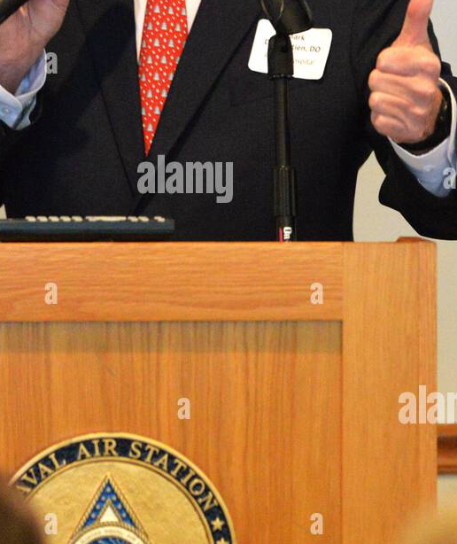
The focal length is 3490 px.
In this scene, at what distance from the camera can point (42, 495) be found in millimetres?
3631

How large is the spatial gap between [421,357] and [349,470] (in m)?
0.15

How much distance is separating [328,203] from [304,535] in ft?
5.36

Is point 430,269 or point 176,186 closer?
point 430,269

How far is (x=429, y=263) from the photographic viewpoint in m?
3.79

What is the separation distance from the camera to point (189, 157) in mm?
5248

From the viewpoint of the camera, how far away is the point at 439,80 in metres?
4.53

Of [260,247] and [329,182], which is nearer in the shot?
[260,247]

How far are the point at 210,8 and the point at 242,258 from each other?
1726 millimetres

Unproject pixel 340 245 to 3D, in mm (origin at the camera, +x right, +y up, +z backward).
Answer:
(122, 28, -3785)

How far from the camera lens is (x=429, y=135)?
446cm

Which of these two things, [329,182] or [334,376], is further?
[329,182]

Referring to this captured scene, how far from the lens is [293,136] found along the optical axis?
5280 mm

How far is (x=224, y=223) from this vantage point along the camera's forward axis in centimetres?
514

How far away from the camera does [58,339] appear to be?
3.71 m

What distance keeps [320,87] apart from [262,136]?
12 cm

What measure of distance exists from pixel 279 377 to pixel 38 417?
268 millimetres

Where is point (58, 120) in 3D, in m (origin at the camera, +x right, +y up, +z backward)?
(-0.26, 0.23, -5.37)

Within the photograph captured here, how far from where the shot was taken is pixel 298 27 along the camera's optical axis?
436 centimetres

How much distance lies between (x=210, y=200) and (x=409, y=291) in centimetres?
141

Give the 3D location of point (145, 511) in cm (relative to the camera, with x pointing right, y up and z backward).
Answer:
(-9, -25, -364)
